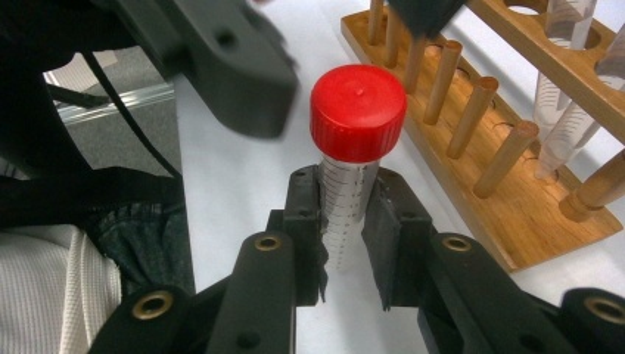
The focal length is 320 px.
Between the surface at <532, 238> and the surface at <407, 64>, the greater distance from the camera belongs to the surface at <407, 64>.
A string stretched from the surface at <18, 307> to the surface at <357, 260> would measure 8 in.
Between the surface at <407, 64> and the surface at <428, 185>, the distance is 3 in.
